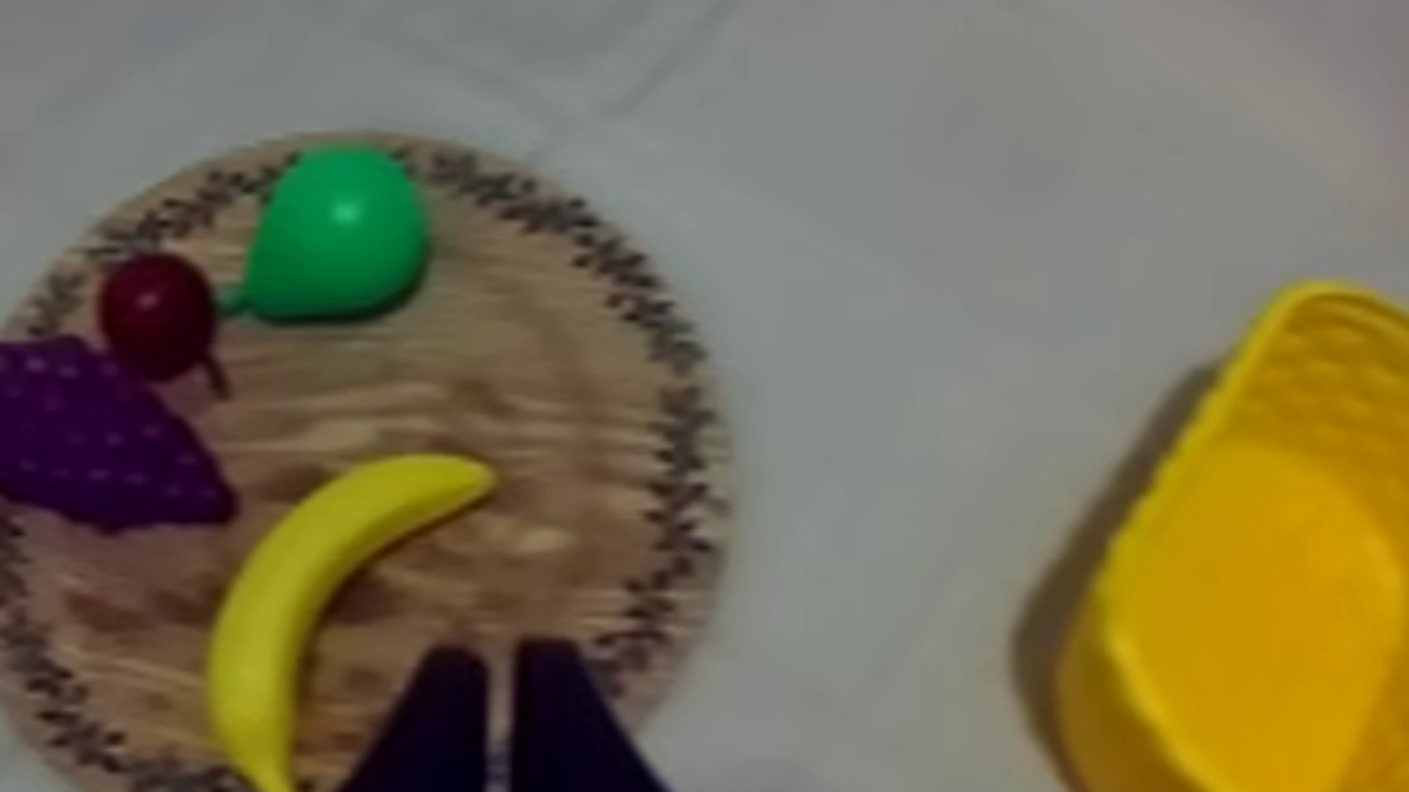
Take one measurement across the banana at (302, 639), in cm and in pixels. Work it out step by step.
Physical span ≈ 12.4 cm
Edges: (233, 761), (407, 457)
Span in pixels = √((407 - 233)² + (761 - 457)²) = 350 px
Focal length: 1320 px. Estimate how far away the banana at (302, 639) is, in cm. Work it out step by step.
Distance from the camera = focal length × physical span / span in pixels = 1320 × 12.4 / 350 = 46.8 cm
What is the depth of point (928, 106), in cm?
58.1
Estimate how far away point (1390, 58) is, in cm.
50.1
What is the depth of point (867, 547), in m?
0.491
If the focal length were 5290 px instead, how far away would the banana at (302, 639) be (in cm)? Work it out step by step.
Distance from the camera = focal length × physical span / span in pixels = 5290 × 12.4 / 350 = 187.4 cm
